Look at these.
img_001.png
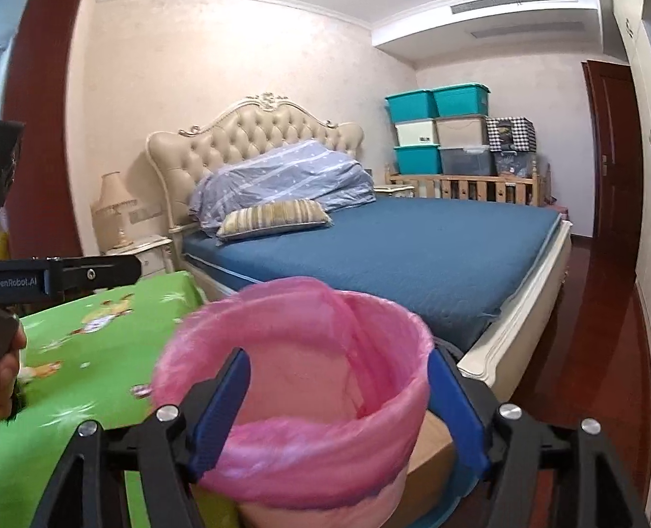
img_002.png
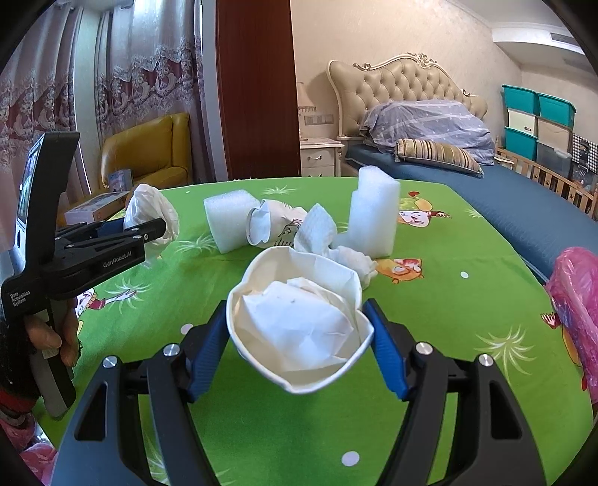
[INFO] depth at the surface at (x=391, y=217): 22 cm
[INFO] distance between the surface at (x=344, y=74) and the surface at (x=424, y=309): 199 cm
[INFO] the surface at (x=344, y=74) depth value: 149 cm
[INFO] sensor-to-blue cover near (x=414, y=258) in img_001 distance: 90 cm
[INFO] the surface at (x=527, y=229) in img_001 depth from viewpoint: 107 cm
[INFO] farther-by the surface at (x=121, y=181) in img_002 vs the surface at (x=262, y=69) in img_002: 54 cm
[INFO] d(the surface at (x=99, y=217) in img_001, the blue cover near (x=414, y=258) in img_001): 195 cm
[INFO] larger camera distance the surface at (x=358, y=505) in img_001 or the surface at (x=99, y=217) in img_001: the surface at (x=99, y=217) in img_001
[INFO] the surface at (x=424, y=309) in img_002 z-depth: 17 cm
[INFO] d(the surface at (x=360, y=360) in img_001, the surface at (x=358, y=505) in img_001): 16 cm
